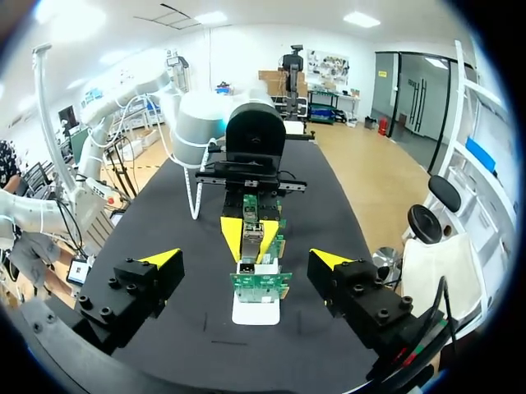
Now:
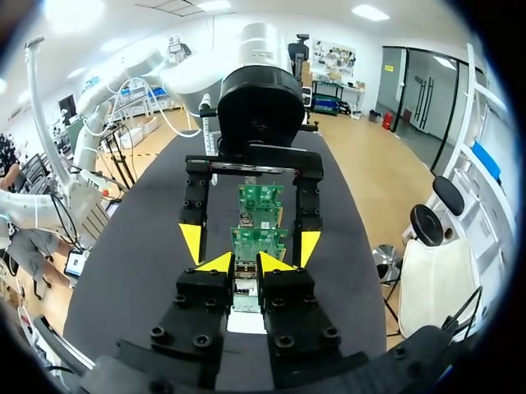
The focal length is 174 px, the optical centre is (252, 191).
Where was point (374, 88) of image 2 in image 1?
[368, 94]
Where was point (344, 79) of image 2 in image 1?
[339, 87]
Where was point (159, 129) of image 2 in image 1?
[157, 142]
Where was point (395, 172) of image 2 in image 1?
[393, 177]
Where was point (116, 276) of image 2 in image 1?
hidden
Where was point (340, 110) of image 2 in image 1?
[336, 118]
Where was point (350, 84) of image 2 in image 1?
[345, 92]
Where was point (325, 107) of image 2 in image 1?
[321, 116]
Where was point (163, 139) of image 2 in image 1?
[163, 152]
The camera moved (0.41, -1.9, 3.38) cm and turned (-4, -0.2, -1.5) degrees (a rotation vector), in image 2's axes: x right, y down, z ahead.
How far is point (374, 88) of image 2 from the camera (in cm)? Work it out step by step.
Match in image 1: (368, 94)
Lens distortion: too large to triangulate
Depth by eye ≈ 291.0 cm
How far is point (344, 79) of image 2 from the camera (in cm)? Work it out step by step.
Match in image 1: (339, 87)
Lens distortion: too large to triangulate
Depth by eye ≈ 294.0 cm
